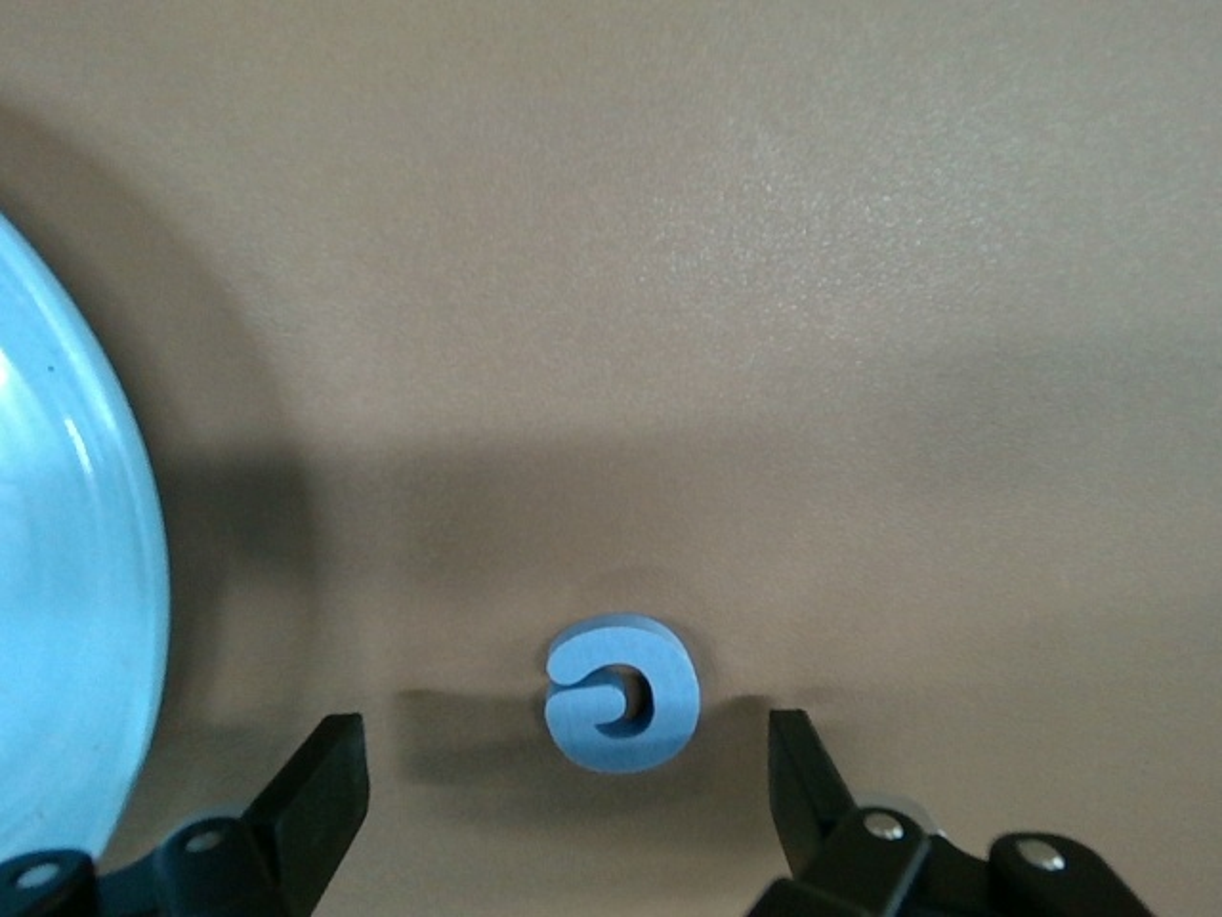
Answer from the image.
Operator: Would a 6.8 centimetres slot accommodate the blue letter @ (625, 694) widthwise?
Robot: yep
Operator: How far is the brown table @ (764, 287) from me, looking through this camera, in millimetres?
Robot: 144 millimetres
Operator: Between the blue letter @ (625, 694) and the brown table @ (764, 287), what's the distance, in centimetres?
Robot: 8.6 centimetres
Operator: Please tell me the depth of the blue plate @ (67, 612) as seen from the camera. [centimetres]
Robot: 14.7 centimetres
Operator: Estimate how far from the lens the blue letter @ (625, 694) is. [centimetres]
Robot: 15.1 centimetres
